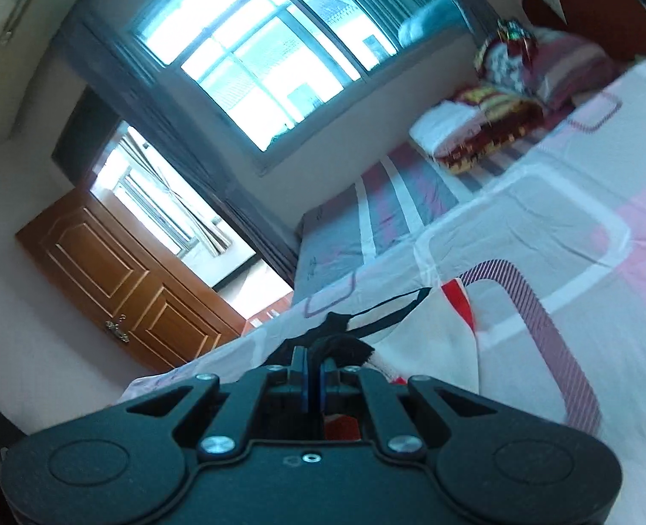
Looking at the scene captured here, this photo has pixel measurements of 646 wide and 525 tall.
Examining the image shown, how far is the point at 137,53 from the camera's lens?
143.5 centimetres

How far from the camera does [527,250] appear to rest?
0.310 meters

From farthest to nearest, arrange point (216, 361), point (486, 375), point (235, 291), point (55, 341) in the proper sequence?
1. point (235, 291)
2. point (55, 341)
3. point (216, 361)
4. point (486, 375)

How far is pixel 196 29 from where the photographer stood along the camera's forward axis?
1470 millimetres

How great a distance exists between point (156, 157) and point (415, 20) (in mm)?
3167

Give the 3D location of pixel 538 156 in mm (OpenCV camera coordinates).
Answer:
(339, -172, 396)

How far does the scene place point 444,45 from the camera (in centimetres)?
145.5

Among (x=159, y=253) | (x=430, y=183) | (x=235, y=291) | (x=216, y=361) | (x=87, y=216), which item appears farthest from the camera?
(x=235, y=291)

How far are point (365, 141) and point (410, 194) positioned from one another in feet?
2.312

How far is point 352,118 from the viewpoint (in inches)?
68.44

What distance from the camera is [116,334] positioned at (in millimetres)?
1745

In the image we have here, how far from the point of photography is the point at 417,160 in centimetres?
147.6

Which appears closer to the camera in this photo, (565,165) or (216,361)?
(565,165)

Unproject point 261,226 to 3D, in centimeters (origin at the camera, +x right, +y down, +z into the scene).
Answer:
(-38.1, -22.5, 194.4)

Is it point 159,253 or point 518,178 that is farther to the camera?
point 159,253

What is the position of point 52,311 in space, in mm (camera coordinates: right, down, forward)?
(-1739, 286, 1466)

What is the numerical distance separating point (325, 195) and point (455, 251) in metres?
1.625

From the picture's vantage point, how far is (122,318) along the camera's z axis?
183.4 cm

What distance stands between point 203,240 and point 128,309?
6.716 feet

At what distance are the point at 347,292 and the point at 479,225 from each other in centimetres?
23.1

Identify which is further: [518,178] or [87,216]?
[87,216]

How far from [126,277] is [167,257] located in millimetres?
493

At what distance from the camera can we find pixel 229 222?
6.437ft
